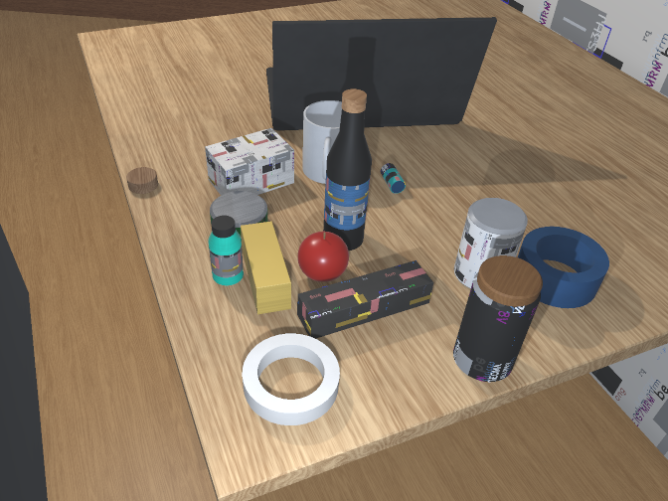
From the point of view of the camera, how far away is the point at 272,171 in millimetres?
955

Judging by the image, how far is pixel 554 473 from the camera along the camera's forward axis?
1.473m

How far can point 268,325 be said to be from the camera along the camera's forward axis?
30.16 inches

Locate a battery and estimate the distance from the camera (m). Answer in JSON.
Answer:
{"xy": [393, 178], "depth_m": 0.977}

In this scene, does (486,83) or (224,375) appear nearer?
(224,375)

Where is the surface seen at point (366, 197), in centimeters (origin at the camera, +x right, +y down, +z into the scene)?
(4.4, -7.3, 83.2)

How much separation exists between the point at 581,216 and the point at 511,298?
41.3 centimetres

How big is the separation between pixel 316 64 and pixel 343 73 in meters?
0.051

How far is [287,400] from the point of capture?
65.7 centimetres

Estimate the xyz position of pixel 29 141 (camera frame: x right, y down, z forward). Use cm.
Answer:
(-124.0, -44.3, 242.7)

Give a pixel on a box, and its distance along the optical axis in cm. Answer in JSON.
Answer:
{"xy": [250, 163], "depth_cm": 92.1}

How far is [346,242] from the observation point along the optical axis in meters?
0.867

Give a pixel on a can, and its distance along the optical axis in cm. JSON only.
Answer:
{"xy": [488, 236], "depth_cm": 76.4}

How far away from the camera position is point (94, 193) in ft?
7.199

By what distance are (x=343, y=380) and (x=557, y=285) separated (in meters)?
0.307

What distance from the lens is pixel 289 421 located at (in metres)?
0.657

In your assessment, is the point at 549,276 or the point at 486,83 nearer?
the point at 549,276

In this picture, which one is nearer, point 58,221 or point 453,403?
point 453,403

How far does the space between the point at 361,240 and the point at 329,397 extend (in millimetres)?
284

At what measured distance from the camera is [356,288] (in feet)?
2.514
